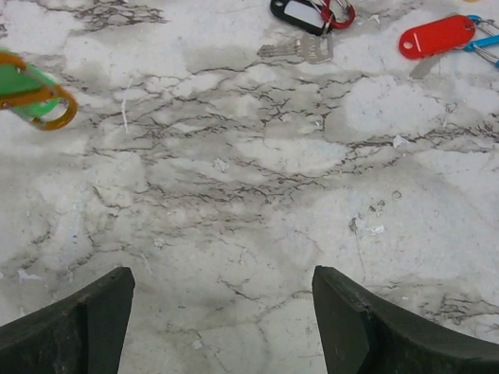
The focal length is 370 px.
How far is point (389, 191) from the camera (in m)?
0.25
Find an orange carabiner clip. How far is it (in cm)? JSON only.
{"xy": [49, 92], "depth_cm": 15.7}
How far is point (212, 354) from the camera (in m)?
0.25
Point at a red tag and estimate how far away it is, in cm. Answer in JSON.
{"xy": [447, 33], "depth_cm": 25.0}
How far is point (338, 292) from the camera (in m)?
0.12
